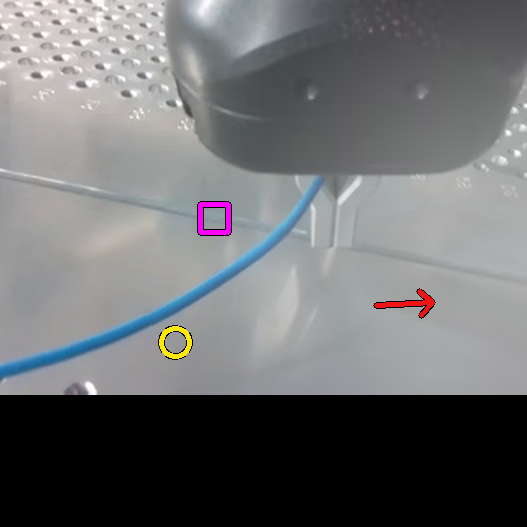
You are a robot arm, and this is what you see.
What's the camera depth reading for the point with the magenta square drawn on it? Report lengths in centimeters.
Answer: 17.0
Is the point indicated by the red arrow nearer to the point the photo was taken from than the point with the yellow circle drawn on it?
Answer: No.
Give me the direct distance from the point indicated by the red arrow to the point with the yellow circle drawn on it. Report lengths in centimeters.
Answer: 7.8
